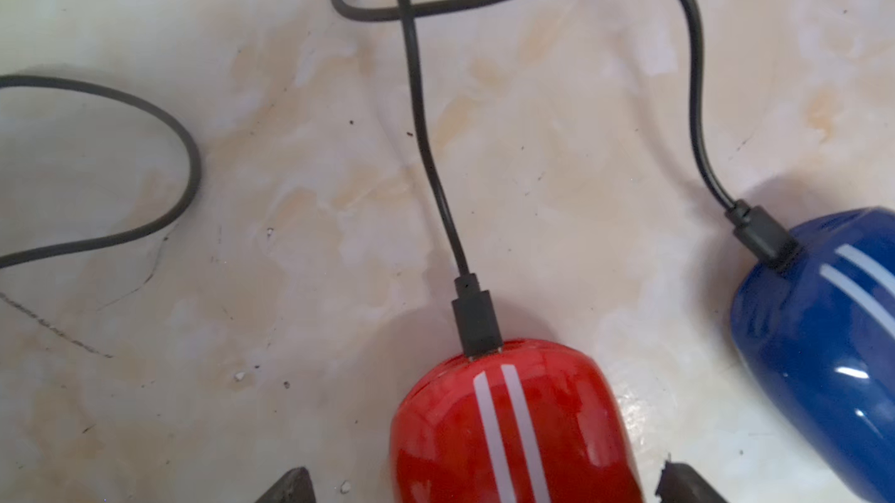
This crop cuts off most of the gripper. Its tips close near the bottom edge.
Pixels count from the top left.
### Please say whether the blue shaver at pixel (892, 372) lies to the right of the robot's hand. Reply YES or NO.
YES

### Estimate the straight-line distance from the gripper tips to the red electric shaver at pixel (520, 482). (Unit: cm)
~1.9 centimeters

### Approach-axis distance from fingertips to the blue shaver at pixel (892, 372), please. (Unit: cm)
~1.2 centimeters

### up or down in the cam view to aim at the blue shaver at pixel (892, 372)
up

